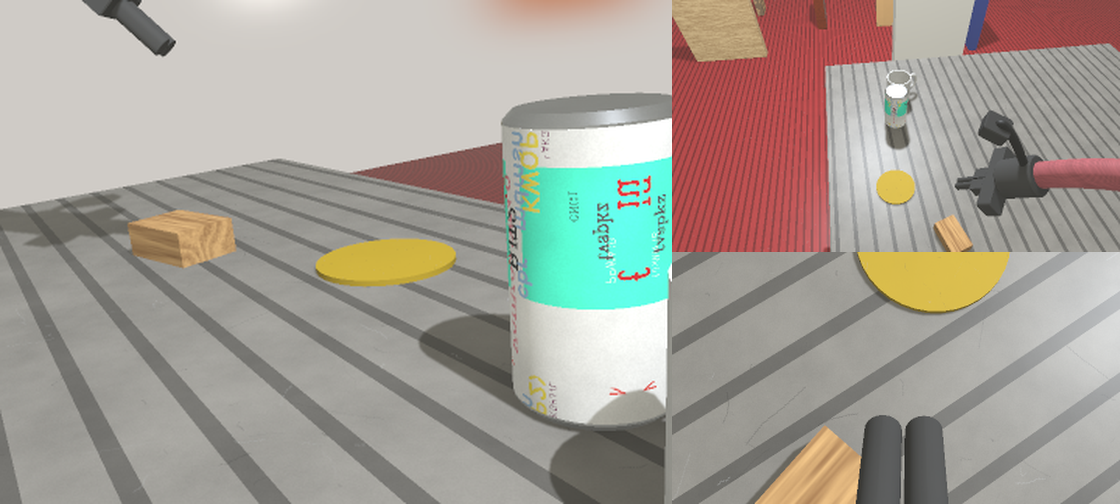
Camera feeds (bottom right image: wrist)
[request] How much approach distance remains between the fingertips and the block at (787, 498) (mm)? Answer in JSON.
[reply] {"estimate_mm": 82}
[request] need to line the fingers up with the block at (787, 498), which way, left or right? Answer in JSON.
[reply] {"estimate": "left"}
